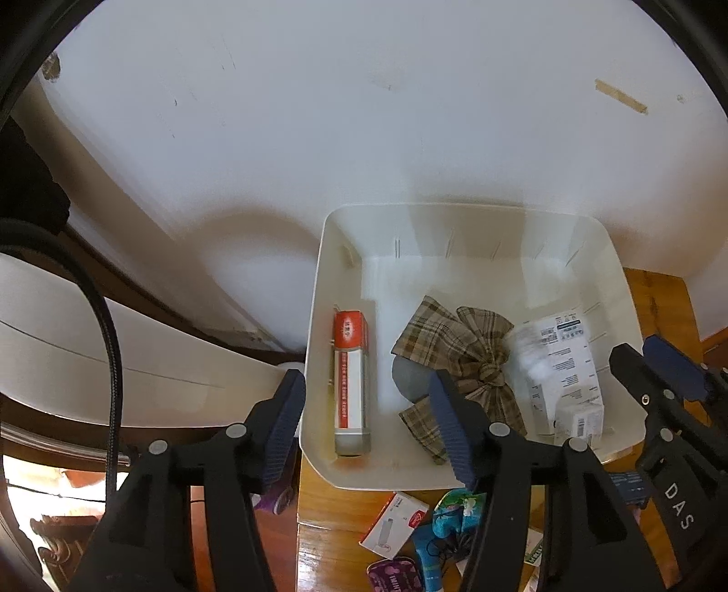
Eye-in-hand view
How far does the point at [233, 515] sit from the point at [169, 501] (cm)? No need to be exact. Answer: 2
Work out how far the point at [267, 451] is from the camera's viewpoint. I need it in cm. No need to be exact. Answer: 7
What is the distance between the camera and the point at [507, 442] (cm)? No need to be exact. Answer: 7
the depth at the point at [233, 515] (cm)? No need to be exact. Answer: 4
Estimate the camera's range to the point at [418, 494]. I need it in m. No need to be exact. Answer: 0.22
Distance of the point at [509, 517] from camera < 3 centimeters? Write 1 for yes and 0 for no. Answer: 0
